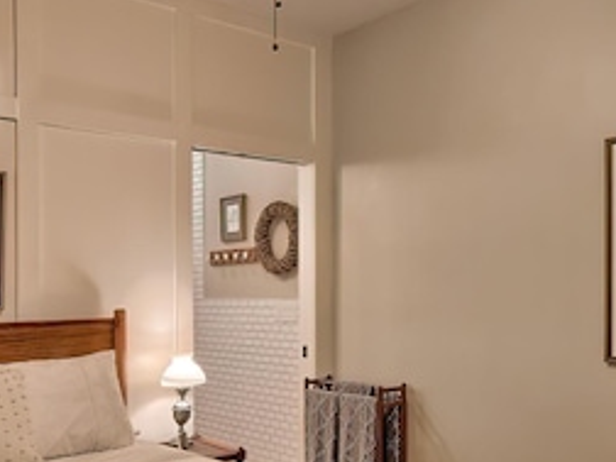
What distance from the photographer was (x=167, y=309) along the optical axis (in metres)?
3.85

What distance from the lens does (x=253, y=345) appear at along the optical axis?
5.20 meters

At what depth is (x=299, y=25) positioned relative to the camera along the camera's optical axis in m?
4.47

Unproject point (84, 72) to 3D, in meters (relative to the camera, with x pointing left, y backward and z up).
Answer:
(1.06, -3.66, 0.74)

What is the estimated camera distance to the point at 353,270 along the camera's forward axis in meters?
4.45

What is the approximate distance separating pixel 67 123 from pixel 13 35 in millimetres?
432

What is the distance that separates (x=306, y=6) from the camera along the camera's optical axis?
4186 millimetres

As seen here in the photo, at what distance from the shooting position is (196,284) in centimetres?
588

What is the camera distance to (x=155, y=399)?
3.75 meters

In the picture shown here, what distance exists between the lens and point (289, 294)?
16.2ft

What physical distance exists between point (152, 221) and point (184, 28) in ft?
3.37

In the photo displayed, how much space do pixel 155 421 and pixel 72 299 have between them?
0.74 metres

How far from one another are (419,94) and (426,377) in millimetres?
1520

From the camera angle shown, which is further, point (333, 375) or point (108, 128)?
point (333, 375)

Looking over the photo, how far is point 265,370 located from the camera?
200 inches

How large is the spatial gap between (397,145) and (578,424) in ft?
5.82

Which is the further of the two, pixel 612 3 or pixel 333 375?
pixel 333 375

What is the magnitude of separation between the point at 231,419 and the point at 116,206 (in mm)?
2198

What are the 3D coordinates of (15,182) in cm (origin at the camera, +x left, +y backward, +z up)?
(130, -342, 21)

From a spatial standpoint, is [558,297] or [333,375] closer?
[558,297]

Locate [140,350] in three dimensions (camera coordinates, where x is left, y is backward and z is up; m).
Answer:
(0.83, -3.75, -0.60)
